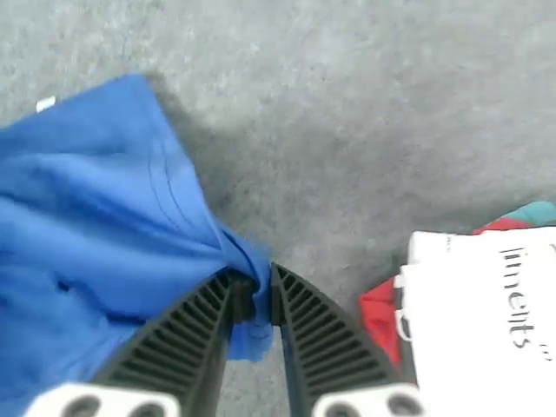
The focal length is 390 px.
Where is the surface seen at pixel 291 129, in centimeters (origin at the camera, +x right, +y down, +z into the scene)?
(0.5, -6.5, 32.2)

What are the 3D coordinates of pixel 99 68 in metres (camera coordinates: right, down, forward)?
(-0.150, -0.114, 0.318)

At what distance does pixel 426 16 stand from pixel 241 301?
340 millimetres

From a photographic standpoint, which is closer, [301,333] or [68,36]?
[301,333]

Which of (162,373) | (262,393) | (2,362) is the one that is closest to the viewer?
(162,373)

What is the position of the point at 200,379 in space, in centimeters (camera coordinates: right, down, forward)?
(-1.9, 3.7, 8.5)

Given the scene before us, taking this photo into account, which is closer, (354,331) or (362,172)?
(354,331)

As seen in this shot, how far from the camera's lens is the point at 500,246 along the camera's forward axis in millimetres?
274

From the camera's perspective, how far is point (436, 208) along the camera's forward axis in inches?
12.94

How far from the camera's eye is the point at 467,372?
0.848 ft

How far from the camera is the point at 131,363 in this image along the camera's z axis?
0.085 m

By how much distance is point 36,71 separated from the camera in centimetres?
31.2

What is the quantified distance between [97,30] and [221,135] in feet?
0.442

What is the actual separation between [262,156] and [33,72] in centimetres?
19.4

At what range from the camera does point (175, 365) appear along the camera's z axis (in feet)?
0.284

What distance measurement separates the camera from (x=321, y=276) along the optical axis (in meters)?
0.305

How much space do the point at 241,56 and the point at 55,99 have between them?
151 mm

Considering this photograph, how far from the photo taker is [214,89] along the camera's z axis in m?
0.323

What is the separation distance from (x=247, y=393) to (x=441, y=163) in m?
0.243

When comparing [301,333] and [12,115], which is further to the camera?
[12,115]

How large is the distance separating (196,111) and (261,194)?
0.284 ft

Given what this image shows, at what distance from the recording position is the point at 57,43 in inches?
12.48

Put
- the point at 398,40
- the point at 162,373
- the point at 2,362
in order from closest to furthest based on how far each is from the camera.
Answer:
the point at 162,373, the point at 2,362, the point at 398,40
